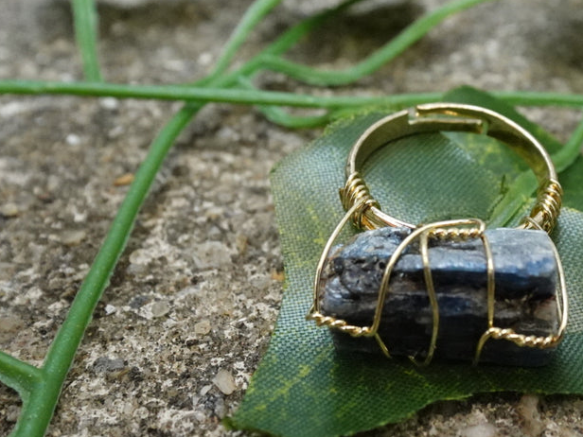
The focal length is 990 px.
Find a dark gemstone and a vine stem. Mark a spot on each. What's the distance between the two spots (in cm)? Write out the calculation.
Dark gemstone: pixel (453, 294), depth ≈ 9.2 cm
Vine stem: pixel (413, 96), depth ≈ 13.0 cm
Gap across the image ≈ 2.4 cm
Depth gap = 13.0 - 9.2 = 3.8 cm
Distance = √(gap across the image² + depth gap²) = √(2.4² + 3.8²) = 4.5 cm
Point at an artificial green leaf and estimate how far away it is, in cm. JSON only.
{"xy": [403, 387], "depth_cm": 9.5}
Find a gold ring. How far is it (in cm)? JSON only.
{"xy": [462, 248], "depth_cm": 9.5}
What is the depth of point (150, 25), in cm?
16.5
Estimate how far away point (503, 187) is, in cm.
11.5
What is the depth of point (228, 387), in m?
0.10
